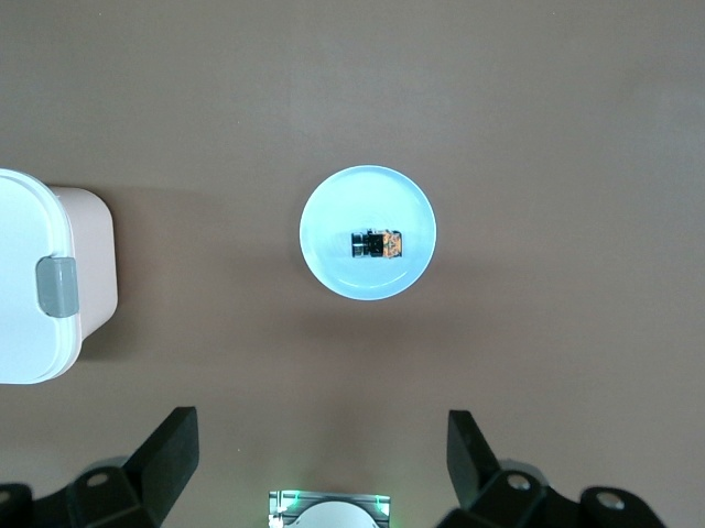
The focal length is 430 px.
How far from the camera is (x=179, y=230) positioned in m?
0.598

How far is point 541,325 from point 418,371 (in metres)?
0.195

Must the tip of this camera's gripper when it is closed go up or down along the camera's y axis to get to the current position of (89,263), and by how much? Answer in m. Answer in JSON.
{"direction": "up", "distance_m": 0.063}

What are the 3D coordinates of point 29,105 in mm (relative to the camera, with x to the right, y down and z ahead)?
(-433, -214, 562)

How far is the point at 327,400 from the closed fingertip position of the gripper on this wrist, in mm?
515

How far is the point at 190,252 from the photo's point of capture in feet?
1.986

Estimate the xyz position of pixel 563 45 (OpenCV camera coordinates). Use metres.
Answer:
(0.269, -0.284, 0.545)

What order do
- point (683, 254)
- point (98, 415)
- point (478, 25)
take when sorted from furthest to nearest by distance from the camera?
point (98, 415), point (683, 254), point (478, 25)

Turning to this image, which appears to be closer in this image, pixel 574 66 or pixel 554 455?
pixel 574 66

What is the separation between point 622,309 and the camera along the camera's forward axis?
0.622 m

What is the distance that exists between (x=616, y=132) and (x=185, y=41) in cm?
58.0

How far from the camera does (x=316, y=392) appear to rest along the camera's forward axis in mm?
653

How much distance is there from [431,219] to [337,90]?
21.0 cm

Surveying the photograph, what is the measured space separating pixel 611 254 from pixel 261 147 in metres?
0.514

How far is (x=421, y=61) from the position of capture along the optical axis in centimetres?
54.9

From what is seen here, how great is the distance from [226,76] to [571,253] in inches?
20.91

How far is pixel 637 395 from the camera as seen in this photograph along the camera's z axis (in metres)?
0.653

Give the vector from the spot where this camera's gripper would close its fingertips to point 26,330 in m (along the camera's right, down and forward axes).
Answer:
(-0.348, 0.011, 0.297)

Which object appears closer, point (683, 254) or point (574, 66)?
point (574, 66)

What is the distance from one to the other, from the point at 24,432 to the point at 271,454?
39.3cm

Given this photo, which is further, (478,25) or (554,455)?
(554,455)

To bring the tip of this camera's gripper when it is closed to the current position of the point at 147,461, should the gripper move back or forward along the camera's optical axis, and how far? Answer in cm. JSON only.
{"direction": "back", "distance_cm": 5.0}

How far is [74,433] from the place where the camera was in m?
0.671

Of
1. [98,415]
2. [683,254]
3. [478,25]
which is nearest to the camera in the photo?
[478,25]

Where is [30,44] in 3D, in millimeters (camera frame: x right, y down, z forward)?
(-419, -286, 546)

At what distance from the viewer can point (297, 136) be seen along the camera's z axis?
0.571 meters

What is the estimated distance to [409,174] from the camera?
22.88 inches
